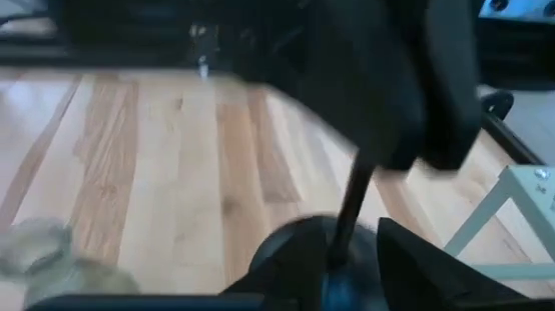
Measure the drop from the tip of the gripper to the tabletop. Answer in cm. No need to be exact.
I'd estimate 18 centimetres.
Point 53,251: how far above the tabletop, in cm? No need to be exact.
Its height is 9 centimetres.
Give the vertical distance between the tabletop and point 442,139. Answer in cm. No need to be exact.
Its height is 23 centimetres.
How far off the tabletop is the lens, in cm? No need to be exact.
It's 27 centimetres up.
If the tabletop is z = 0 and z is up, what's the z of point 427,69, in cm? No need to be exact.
It's 24 centimetres up.
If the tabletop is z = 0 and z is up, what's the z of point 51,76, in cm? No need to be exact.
It's 0 centimetres up.
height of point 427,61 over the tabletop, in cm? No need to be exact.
It's 24 centimetres up.
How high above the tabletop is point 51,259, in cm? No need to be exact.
It's 8 centimetres up.
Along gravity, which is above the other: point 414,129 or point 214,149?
Point 414,129 is higher.
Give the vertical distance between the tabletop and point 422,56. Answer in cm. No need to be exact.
It's 24 centimetres up.
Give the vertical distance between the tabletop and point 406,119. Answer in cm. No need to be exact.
It's 23 centimetres up.
